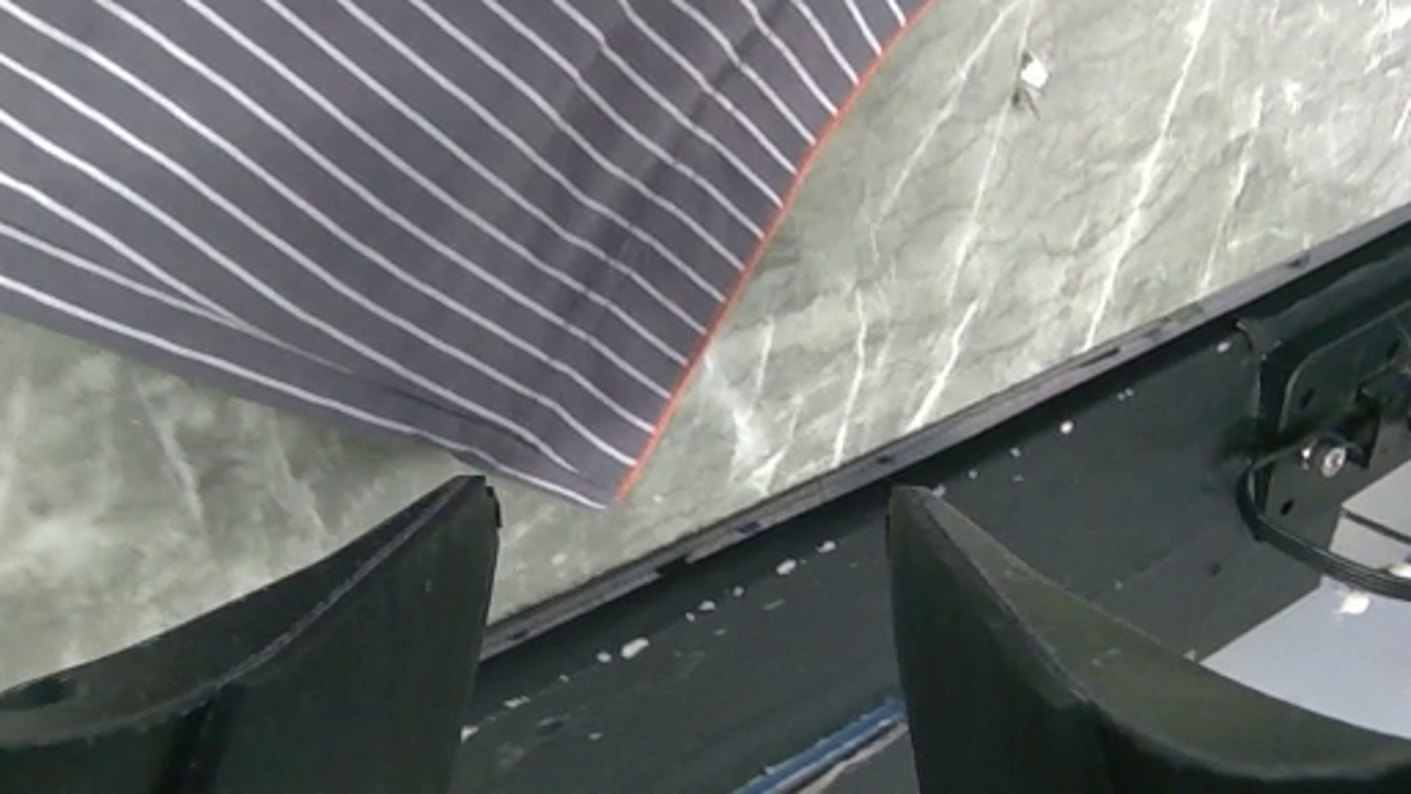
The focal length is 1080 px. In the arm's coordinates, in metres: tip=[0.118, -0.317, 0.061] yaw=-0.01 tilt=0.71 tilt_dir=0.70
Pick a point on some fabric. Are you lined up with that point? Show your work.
Fabric: pixel (380, 70)
Going straight down, the gripper lands at: (542, 373)
Gap right in the picture ≈ -0.022 m
Gap up in the picture ≈ 0.054 m
Picture right, in the arm's axes = (cos(yaw), sin(yaw)) = (cos(-0.01), sin(-0.01)) = (1.000, -0.010)
Picture up, in the arm's axes = (-sin(yaw), cos(yaw)) = (0.010, 1.000)
Move = gap right × picture right + gap up × picture up = -0.022 × (1.000, -0.010) + 0.054 × (0.010, 1.000) = (-0.021, 0.054) m
Goal = tip + move = (0.118, -0.317) + (-0.021, 0.054) = (0.097, -0.263) m
Length of the move = √((-0.021)² + 0.054²) = 0.058 m
Lined up (within 0.02 m)? 0.058 ≥ 0.02, so no
